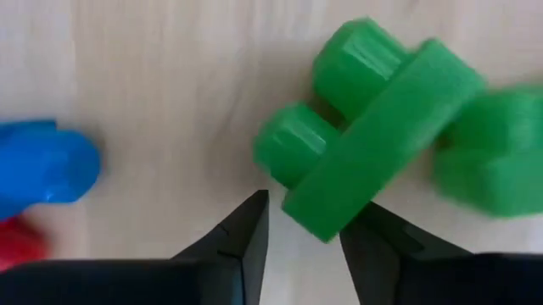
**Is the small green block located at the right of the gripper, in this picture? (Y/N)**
Y

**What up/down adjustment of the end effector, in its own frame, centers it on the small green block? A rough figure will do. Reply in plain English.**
Just 35 mm up.

